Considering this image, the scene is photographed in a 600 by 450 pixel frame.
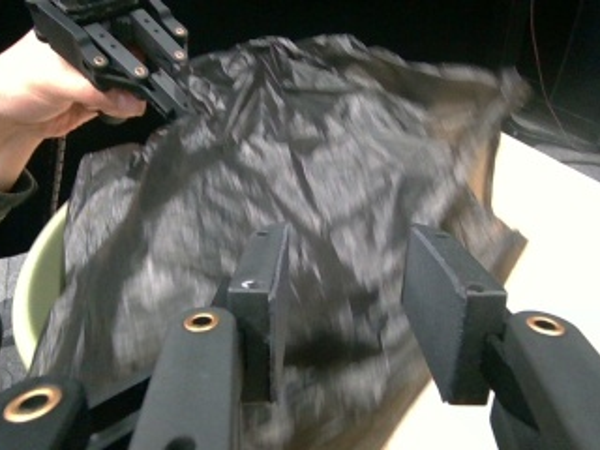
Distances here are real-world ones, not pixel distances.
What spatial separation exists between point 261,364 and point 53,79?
273 mm

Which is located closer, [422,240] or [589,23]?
[422,240]

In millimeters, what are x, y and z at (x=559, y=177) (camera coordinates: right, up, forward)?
(315, 58, 485)

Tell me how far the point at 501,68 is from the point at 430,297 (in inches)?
65.65

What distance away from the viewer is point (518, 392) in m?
0.06

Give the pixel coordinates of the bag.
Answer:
[304,158]

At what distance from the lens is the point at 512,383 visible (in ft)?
0.21

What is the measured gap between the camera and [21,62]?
0.889 feet

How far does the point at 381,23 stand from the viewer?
4.225 ft

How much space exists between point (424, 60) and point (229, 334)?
1.57 m

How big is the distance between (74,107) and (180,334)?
11.64 inches

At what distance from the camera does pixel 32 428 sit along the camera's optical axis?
5.0 centimetres

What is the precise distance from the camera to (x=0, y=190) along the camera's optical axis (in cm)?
33.0

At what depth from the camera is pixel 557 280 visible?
1.252ft

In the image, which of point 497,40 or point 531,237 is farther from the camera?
point 497,40

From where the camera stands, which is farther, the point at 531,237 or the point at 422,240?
the point at 531,237

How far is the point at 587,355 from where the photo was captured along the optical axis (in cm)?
6.0

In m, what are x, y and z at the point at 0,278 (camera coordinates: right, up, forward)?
(-1.078, -0.193, 1.478)
